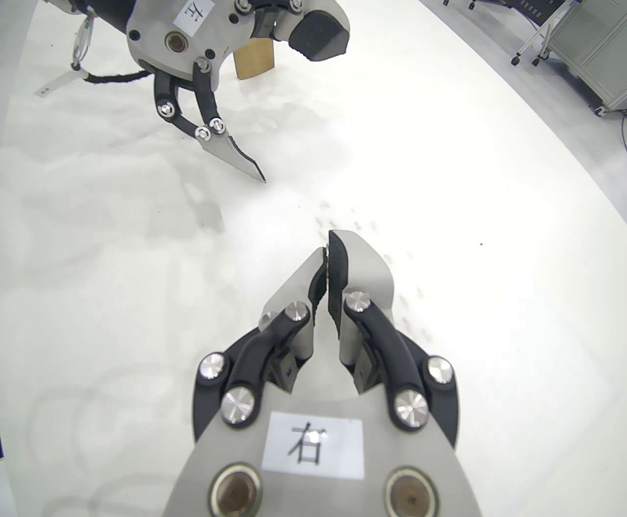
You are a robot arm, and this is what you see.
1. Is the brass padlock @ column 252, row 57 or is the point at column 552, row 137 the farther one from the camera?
the point at column 552, row 137
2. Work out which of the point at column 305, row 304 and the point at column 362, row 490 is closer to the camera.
the point at column 362, row 490
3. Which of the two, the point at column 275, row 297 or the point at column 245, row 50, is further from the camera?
the point at column 245, row 50
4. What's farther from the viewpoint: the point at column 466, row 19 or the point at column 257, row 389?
the point at column 466, row 19
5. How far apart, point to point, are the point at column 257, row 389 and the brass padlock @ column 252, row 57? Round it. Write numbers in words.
twenty-nine centimetres
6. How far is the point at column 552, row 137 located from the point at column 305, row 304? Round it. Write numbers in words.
forty centimetres
